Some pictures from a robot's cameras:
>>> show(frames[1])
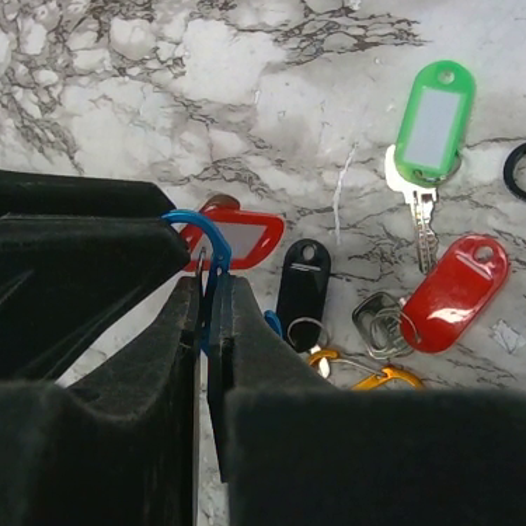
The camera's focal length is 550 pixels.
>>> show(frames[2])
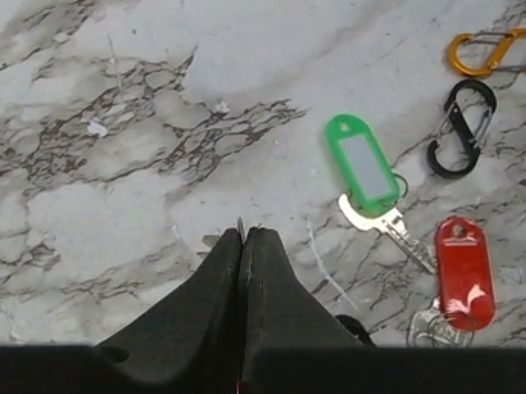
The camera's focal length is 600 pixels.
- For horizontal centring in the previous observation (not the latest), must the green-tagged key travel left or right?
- left
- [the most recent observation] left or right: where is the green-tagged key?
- right
